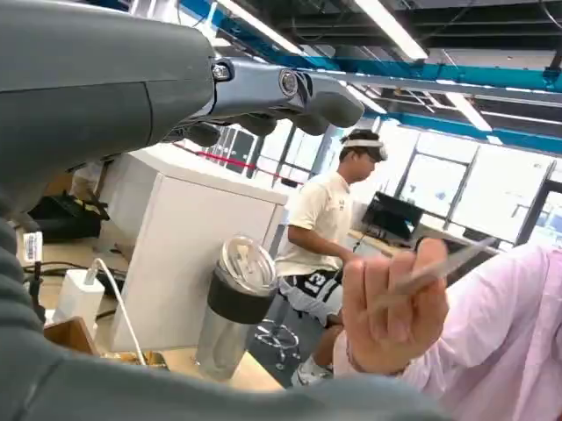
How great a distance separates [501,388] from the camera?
20.68 inches

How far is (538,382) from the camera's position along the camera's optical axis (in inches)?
19.79

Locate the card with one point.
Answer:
(434,268)

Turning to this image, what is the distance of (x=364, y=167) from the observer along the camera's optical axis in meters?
1.951

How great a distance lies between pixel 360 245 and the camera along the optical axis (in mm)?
2884

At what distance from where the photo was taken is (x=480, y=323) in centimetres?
54.6

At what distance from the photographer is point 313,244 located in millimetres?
1805

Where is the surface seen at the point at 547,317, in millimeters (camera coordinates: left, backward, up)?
(-347, -512, -140)

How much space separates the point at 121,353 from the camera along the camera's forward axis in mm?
459

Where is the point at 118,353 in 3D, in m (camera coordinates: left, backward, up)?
(0.200, -0.457, -0.176)

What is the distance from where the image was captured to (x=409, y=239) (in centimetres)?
311.5
